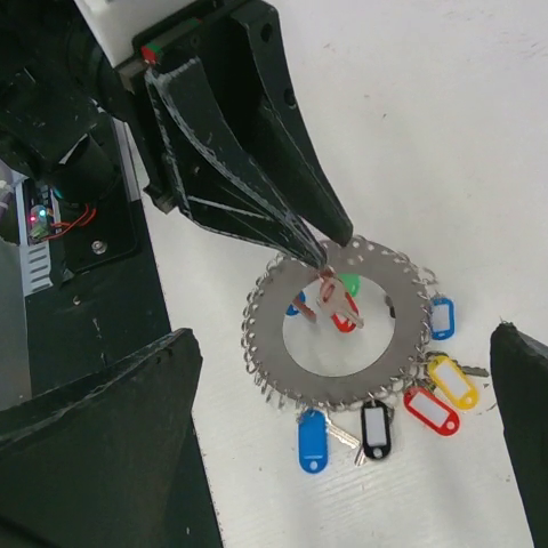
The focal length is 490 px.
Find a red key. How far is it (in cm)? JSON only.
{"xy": [430, 411], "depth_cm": 39.1}
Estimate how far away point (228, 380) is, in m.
0.41
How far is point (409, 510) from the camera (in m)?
0.36
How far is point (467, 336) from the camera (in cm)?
41.8
